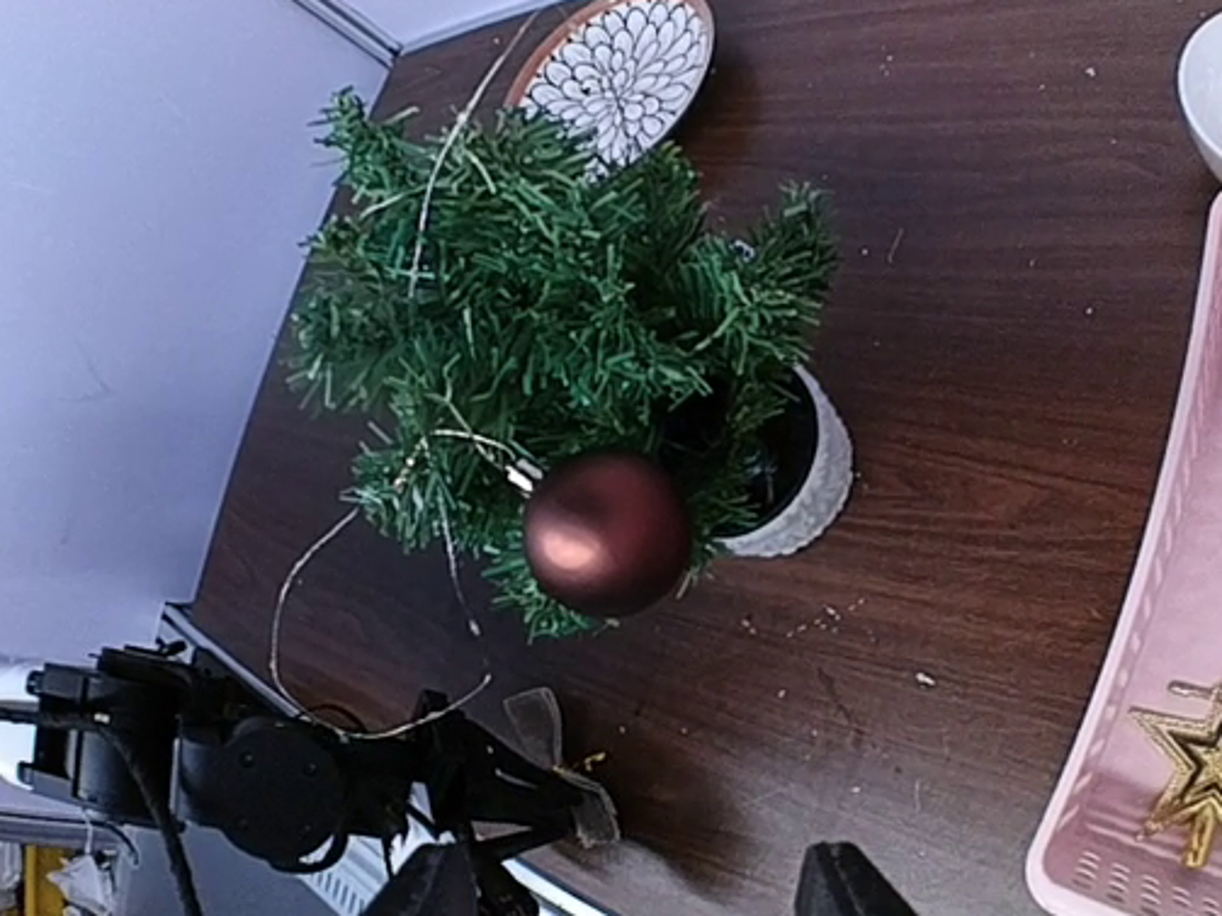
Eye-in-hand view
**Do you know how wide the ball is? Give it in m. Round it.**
0.04 m

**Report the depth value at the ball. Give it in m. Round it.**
0.22 m

